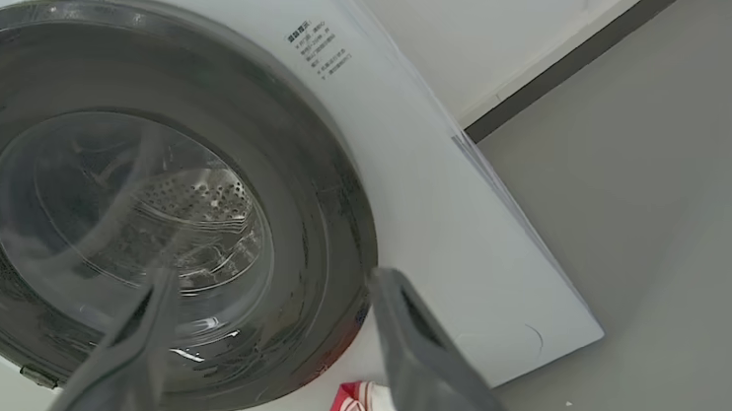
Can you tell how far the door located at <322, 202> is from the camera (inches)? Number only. 16.6
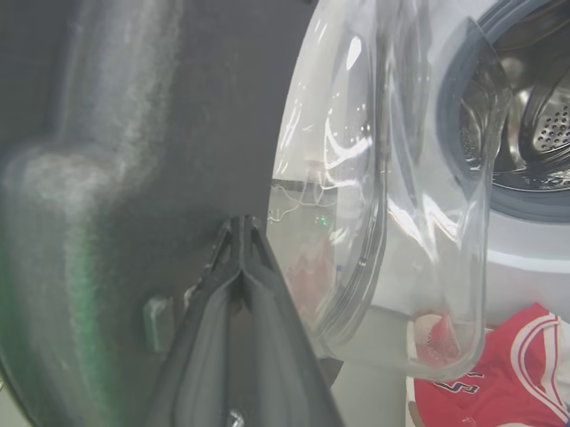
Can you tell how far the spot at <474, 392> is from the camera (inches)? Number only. 19.7
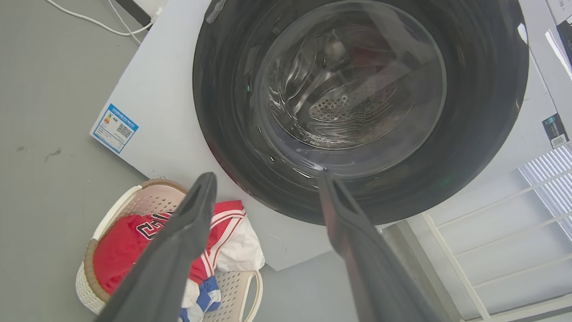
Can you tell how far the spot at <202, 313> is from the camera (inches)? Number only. 19.4
